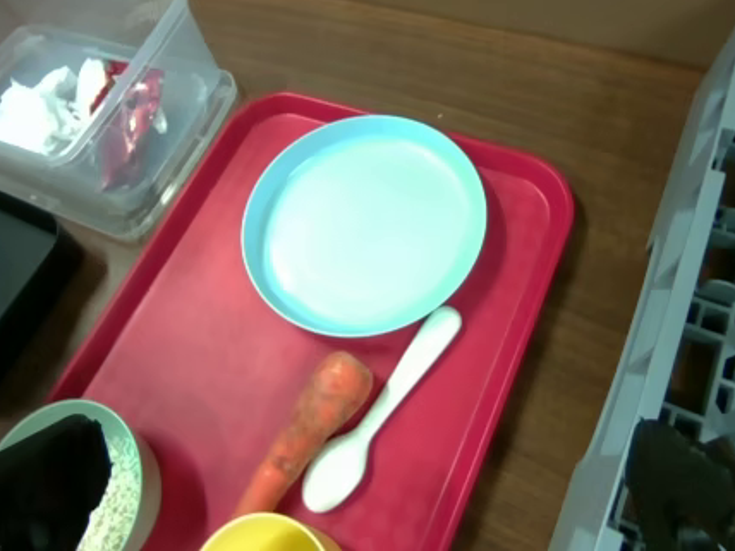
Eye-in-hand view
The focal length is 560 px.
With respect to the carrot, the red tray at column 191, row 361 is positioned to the left in the frame.
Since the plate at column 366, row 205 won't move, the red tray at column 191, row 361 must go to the right in the image to meet it.
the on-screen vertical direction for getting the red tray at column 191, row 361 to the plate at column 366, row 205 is up
